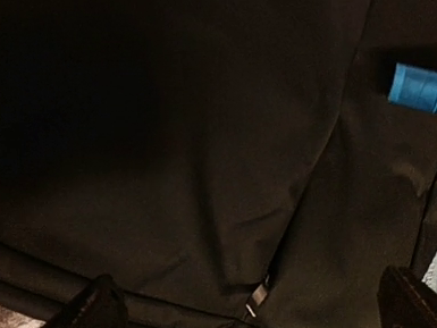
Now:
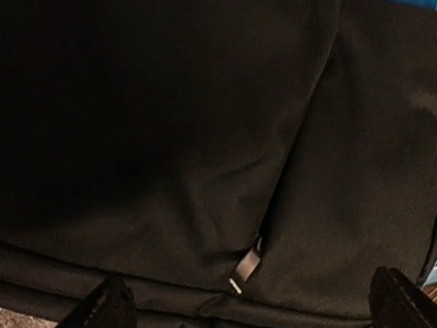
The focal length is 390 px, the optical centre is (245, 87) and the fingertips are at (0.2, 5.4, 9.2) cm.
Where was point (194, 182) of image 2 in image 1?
[223, 225]
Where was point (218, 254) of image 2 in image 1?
[236, 286]
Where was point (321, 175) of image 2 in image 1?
[319, 226]
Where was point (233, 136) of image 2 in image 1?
[254, 192]
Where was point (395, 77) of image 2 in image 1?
[381, 150]
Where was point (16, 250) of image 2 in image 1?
[68, 273]
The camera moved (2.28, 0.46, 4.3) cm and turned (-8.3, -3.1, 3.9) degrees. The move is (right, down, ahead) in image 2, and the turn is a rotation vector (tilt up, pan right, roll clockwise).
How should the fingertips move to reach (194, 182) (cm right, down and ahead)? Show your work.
Same point in image 1: (223, 225)
Lens distortion: small
Without the rotation = (223, 225) rotated by (8.3, 3.1, -3.9) degrees = (252, 164)
Shift in x = 252 - 194 = 58 px
Pixels from centre = 252 - 245 = 7 px
Depth = (focal length · move right - pixels from centre · move ahead) / shift = (390 · 2.28 - 7 · 4.3) / 58 = (889.2 - 30.1) / 58 = 859.1 / 58 = 14.8 cm
Right of the camera = (x - centre x) · depth / focal length = (194 - 245) · 14.8 / 390 = -1.9 cm
Down from the camera = (y - centre y) · depth / focal length = (182 - 87) · 14.8 / 390 = 3.6 cm
Offset = (right, down, depth) - fingertips = (-1.9, 3.6, 14.8) - (0.2, 5.4, 9.2) = (-2.1, -1.8, 5.6) cm
Between the fingers? no
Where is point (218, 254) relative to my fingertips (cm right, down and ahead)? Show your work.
Same point in image 1: (236, 286)
Lens distortion: significant, but it mostly cancels in the depth
Without the rotation = (236, 286) rotated by (8.3, 3.1, -3.9) degrees = (268, 219)
Shift in x = 268 - 218 = 50 px
Pixels from centre = 268 - 245 = 23 px
Depth = (focal length · move right - pixels from centre · move ahead) / shift = (390 · 2.28 - 23 · 4.3) / 50 = (889.2 - 98.9) / 50 = 790.3 / 50 = 15.8 cm
Right of the camera ≈ -1.1 cm
Down from the camera ≈ 7.2 cm
Offset = (right, down, depth) - fingertips = (-1.1, 7.2, 15.8) - (0.2, 5.4, 9.2) = (-1.3, 1.8, 6.6) cm
Between the fingers? no
